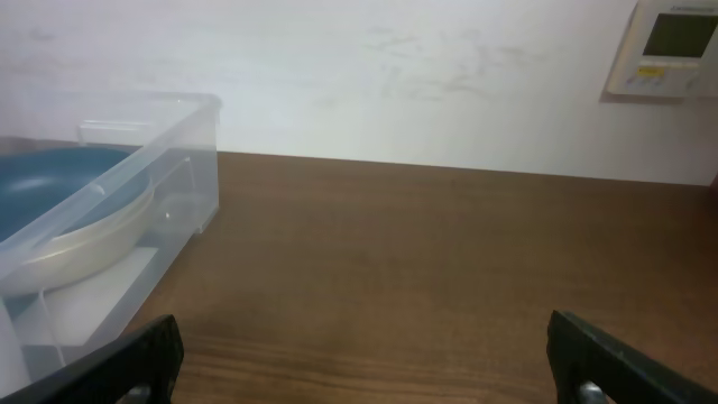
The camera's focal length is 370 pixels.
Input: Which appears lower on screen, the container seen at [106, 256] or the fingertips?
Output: The fingertips.
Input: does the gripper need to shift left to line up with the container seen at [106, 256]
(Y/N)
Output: Y.
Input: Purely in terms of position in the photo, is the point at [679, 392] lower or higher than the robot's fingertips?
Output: Lower.
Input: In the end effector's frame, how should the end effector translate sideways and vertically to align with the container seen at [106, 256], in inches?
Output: 8.7 left and 4.2 down
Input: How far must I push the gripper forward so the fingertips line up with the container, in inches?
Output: 7.7
